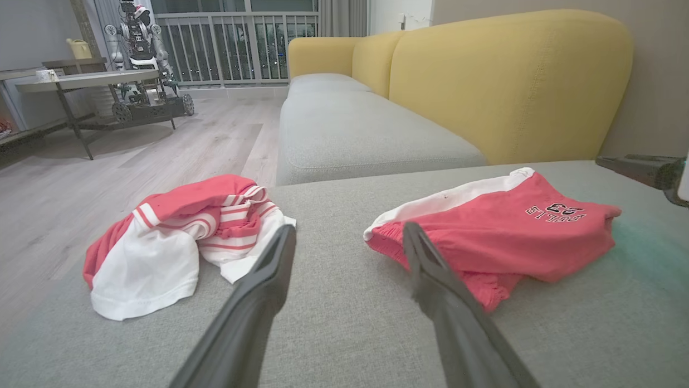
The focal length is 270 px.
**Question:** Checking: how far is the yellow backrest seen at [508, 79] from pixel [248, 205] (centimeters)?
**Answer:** 69.5 cm.

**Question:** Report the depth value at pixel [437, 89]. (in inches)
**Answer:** 39.5 in.

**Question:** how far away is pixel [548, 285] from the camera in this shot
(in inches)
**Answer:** 10.2 in.

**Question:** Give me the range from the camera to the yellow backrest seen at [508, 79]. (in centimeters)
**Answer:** 66.2 cm.

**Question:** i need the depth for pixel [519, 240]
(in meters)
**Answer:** 0.238 m.

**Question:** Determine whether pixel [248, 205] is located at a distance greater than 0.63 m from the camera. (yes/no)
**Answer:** No.

